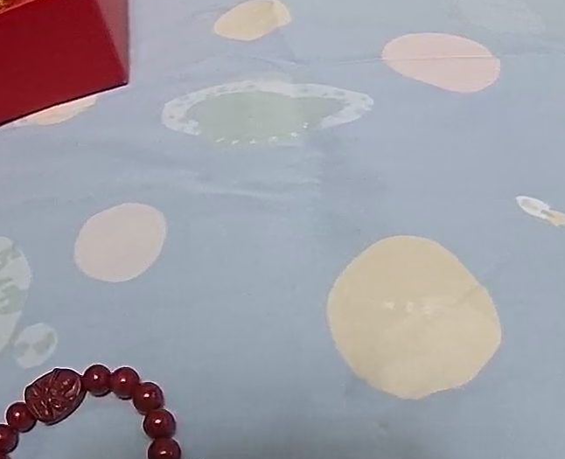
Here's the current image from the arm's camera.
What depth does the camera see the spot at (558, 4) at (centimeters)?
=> About 24 centimeters.
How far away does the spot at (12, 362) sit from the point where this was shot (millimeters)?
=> About 137 millimeters.
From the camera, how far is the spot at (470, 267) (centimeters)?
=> About 15 centimeters.
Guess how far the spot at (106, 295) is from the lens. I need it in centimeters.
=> About 15 centimeters.
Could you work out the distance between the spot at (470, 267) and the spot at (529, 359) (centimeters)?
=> About 3 centimeters.
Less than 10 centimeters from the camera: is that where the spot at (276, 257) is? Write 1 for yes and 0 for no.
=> 0
